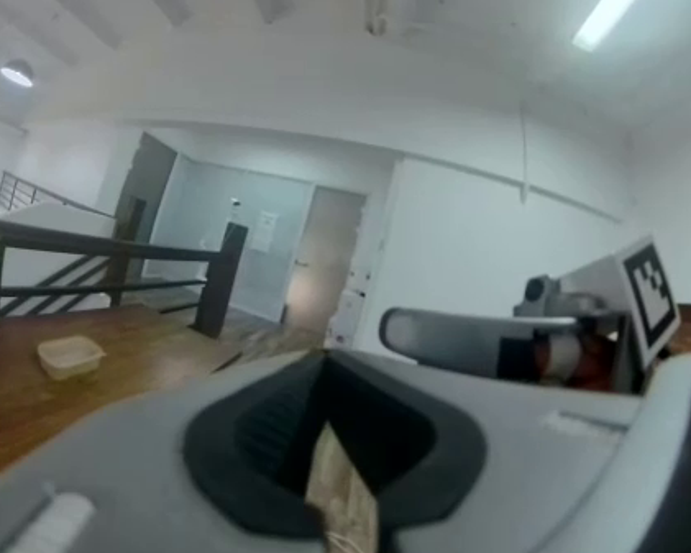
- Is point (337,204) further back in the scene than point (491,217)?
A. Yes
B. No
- A
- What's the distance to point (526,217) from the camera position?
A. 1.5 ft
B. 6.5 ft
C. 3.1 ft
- B
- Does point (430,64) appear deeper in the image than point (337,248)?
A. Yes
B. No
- B
